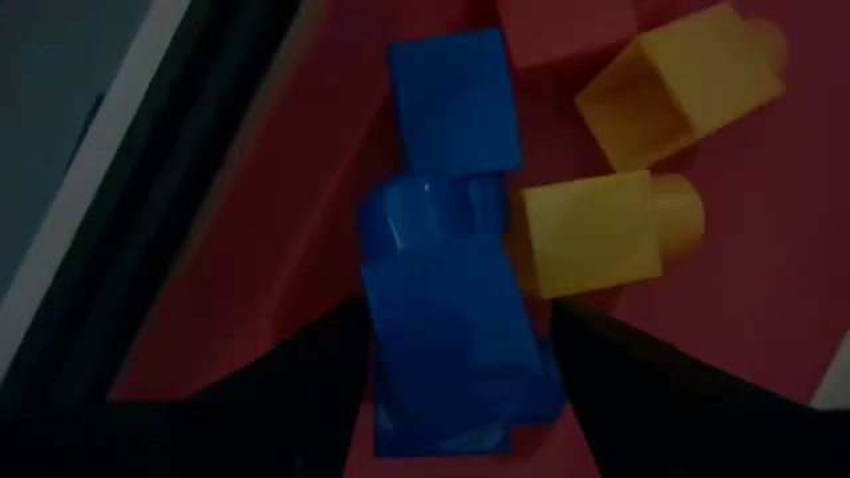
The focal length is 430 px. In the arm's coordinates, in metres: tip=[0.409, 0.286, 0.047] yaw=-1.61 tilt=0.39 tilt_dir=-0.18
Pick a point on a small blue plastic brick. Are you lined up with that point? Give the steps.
Small blue plastic brick: at (449, 71)
Where the gripper would land: (467, 317)
Offset right in the picture: about -0.005 m
Offset up in the picture: about 0.064 m
Picture right, in the arm's axes = (cos(yaw), sin(yaw)) = (cos(-1.61), sin(-1.61)) = (-0.039, -0.999)
Picture up, in the arm's axes = (-sin(yaw), cos(yaw)) = (0.999, -0.039)
Move = offset right * picture right + offset up * picture up = -0.005 * (-0.039, -0.999) + 0.064 * (0.999, -0.039) = (0.064, 0.002) m
Target = tip + move = (0.409, 0.286) + (0.064, 0.002) = (0.473, 0.288) m
Distance to move = sqrt(0.064^2 + 0.002^2) = 0.064 m
Lined up (within 0.02 m)? 0.064 >= 0.02, so no
